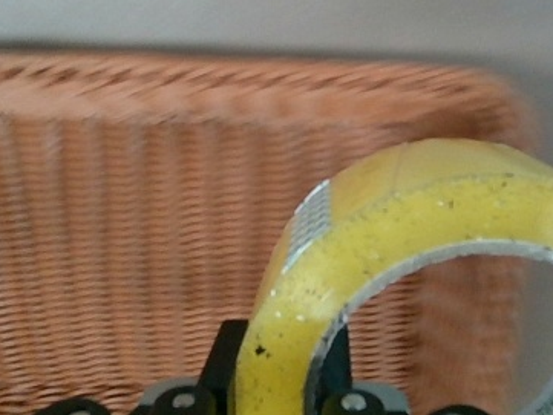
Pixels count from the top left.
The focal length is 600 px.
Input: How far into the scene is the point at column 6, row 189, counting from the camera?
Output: 0.346m
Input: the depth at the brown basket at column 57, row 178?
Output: 0.340m
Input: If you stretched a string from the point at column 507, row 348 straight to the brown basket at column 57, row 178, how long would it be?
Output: 0.255m
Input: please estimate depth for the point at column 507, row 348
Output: 0.287m
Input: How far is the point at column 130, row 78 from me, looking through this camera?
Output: 0.260m
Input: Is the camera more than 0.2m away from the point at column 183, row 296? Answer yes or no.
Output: Yes
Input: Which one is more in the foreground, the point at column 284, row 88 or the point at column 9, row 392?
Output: The point at column 284, row 88
